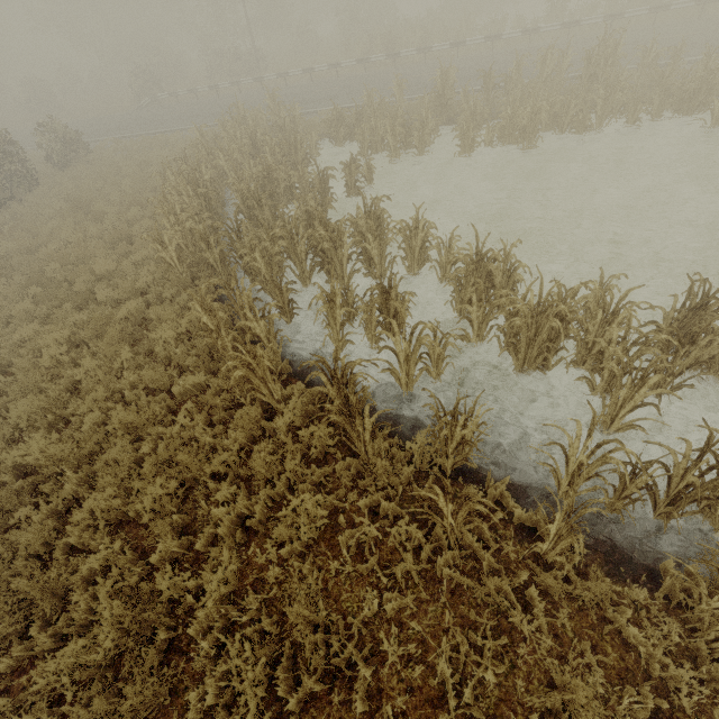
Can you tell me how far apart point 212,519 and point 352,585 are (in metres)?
2.24

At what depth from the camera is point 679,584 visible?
147 inches

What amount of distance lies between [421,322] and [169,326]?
19.3ft

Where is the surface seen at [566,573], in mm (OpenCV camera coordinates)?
(2324, 2400, 4031)

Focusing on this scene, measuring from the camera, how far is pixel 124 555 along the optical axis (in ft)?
16.6

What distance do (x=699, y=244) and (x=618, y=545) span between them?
8006mm

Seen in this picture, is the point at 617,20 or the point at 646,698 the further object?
the point at 617,20

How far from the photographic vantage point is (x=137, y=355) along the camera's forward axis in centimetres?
832

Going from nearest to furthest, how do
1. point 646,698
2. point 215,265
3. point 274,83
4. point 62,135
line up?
point 646,698, point 215,265, point 62,135, point 274,83

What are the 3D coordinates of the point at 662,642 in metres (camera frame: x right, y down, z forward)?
(2.99, 2.79, 3.55)

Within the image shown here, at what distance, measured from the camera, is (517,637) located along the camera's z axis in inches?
152

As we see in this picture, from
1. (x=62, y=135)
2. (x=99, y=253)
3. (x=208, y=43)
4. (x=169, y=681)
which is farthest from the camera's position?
(x=208, y=43)

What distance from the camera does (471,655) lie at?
12.2 ft

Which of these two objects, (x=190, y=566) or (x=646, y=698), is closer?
(x=646, y=698)

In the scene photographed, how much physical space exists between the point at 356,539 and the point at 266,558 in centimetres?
124

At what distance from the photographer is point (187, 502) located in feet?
18.4

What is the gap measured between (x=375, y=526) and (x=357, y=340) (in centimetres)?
385

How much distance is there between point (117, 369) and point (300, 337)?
3947mm

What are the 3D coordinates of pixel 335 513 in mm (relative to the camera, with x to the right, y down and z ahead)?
(-341, 2182, 5078)

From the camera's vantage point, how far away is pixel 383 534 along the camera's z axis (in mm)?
4789

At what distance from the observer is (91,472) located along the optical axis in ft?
19.8

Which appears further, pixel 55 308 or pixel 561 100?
pixel 561 100

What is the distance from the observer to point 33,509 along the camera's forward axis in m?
6.02
